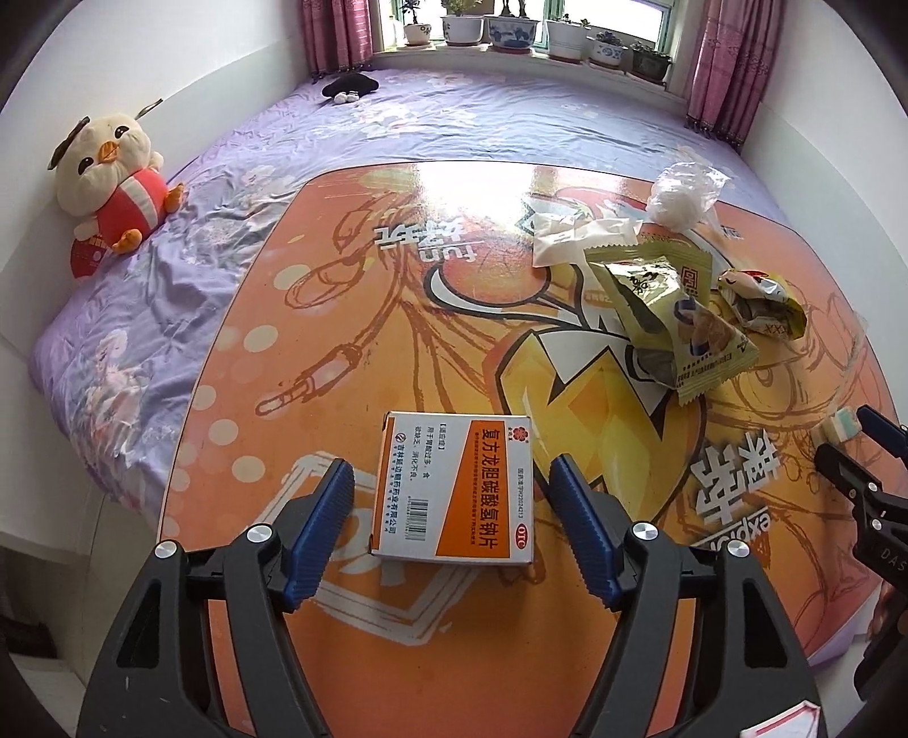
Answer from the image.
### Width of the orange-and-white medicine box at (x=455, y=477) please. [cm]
5.0 cm or so.

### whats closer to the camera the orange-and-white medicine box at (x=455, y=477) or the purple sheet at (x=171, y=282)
The orange-and-white medicine box sits closer.

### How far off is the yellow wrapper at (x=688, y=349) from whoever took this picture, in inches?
Its depth is about 4.4 in.

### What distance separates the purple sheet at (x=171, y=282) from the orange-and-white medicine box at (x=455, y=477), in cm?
That's roughly 73.7 cm.

